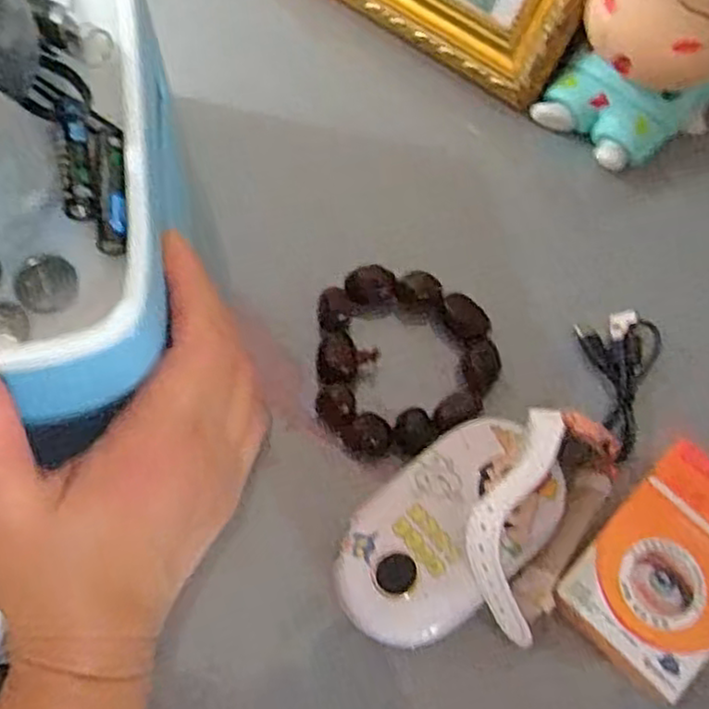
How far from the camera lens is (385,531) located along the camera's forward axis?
270 mm

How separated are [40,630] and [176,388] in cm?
8.9

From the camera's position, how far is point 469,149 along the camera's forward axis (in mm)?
366

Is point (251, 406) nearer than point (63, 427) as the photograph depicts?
No

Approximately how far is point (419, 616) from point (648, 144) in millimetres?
251

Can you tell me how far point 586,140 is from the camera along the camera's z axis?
367mm

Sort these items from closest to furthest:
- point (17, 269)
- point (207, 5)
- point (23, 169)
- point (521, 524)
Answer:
point (23, 169) < point (17, 269) < point (521, 524) < point (207, 5)

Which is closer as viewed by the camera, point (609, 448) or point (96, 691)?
point (96, 691)

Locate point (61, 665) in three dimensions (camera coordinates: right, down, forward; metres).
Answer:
(-0.095, 0.101, 0.233)

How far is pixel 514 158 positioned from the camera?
14.45 inches

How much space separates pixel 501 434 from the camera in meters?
0.29

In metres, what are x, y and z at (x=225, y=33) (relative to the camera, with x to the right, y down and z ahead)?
(-0.070, -0.175, 0.389)

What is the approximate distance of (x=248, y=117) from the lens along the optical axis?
373 millimetres

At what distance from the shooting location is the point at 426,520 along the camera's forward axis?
0.27 m

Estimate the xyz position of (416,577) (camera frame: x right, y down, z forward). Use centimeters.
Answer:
(2.3, 8.2, 26.3)

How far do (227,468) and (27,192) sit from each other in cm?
11.8

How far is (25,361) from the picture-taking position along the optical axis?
199 mm

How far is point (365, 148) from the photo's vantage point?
369 millimetres

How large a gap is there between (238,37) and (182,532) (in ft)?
0.90

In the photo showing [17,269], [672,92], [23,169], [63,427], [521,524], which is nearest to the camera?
[23,169]

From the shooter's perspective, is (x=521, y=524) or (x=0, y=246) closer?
(x=0, y=246)

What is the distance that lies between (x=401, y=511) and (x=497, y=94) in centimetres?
22.3

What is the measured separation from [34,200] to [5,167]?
1.1 cm
